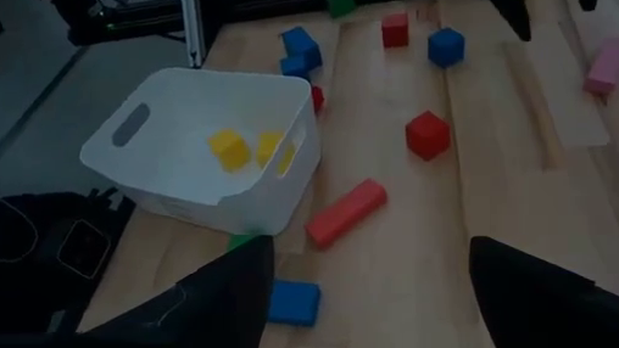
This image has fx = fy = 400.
Pick the farther one: pixel (372, 297) or pixel (118, 21).
A) pixel (118, 21)
B) pixel (372, 297)
A) pixel (118, 21)
Tell me how far into the scene pixel (508, 217) sits, measured from the camera.
A) 646 millimetres
B) 316 millimetres
C) 155 millimetres
D) 76 millimetres
B) 316 millimetres
How far apart, point to point, are pixel (360, 313) and pixel (508, 217)?
A) 295 millimetres
B) 146 millimetres
C) 72 millimetres
D) 36 millimetres
B) 146 millimetres
